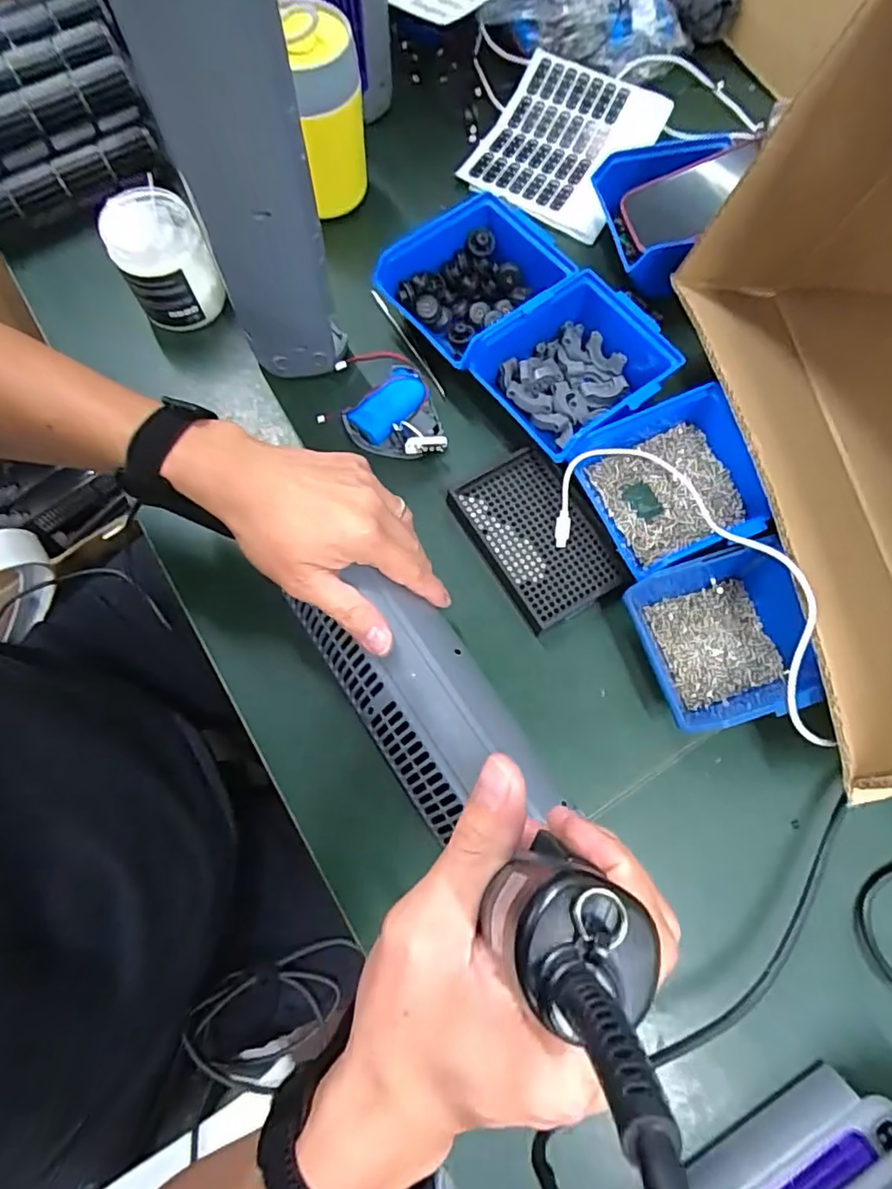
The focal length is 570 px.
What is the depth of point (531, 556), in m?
0.447
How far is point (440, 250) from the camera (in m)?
0.466
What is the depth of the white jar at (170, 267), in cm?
49.4
